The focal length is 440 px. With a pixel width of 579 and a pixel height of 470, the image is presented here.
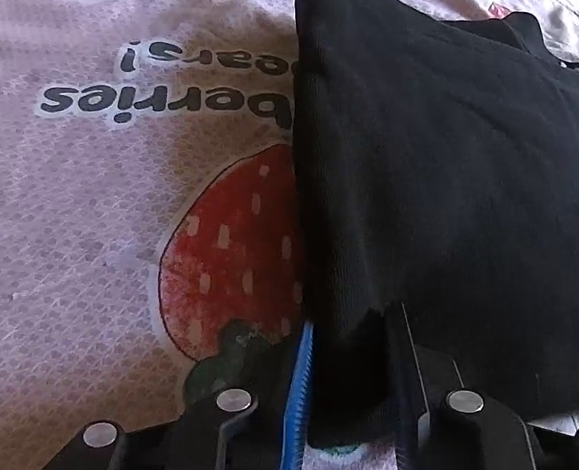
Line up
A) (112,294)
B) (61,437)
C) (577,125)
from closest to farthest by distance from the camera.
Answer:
1. (61,437)
2. (112,294)
3. (577,125)

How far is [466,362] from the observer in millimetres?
125

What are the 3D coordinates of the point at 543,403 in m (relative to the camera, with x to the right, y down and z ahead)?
(0.083, 0.059, 0.122)

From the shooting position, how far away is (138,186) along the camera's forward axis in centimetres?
15.4

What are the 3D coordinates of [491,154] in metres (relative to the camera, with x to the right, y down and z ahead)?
(0.080, -0.032, 0.160)

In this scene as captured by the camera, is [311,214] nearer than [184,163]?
Yes

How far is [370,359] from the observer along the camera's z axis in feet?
0.38

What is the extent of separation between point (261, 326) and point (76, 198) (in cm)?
8.1

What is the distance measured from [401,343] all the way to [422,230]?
0.05 metres

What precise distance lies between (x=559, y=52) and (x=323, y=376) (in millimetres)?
322

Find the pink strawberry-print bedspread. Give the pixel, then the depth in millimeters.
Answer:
(30,186), 146 millimeters

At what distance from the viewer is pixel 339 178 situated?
137 millimetres

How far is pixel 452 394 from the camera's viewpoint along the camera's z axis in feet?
0.25

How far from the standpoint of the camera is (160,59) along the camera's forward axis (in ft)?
0.62

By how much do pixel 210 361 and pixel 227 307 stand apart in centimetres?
1.9

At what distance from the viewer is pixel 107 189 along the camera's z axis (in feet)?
0.50

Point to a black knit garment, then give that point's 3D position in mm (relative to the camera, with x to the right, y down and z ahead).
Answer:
(528,202), at (91, -12, 150)

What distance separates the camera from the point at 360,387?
11.4 centimetres

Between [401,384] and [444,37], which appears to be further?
[444,37]
